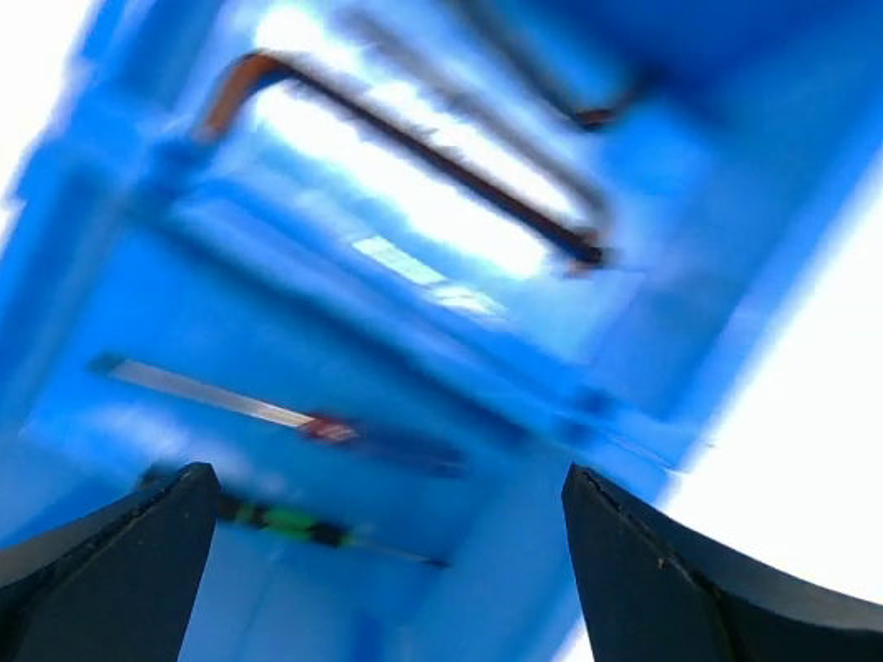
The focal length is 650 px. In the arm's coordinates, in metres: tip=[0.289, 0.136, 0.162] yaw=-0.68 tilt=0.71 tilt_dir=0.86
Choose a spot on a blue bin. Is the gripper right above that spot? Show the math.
Blue bin: pixel (204, 297)
Going straight down, the gripper lands at: (396, 386)
Error right in the picture ~ -0.085 m
Error up in the picture ~ 0.040 m
Picture right, in the arm's axes = (cos(yaw), sin(yaw)) = (cos(-0.68), sin(-0.68)) = (0.778, -0.629)
Picture up, in the arm's axes = (-sin(yaw), cos(yaw)) = (0.629, 0.778)
Move = error right * picture right + error up * picture up = -0.085 * (0.778, -0.629) + 0.040 * (0.629, 0.778) = (-0.041, 0.085) m
Target = tip + move = (0.289, 0.136) + (-0.041, 0.085) = (0.248, 0.221) m
Length of the move = sqrt((-0.041)**2 + 0.085**2) = 0.094 m
Lined up (within 0.02 m)? 0.094 >= 0.02, so no
